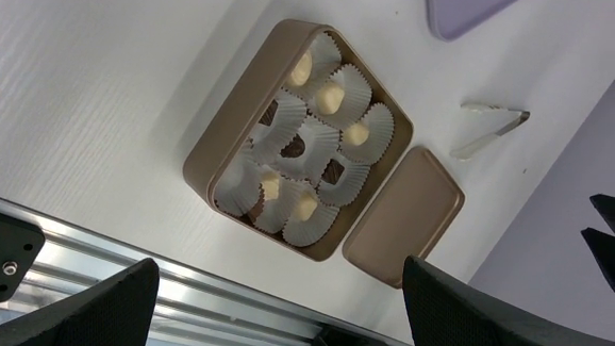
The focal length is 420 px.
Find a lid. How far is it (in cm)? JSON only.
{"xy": [419, 201], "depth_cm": 61.3}
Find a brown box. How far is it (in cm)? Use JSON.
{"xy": [292, 36], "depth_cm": 34.9}
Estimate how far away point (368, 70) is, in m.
0.380
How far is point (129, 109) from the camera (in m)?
0.336
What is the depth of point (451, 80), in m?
0.537
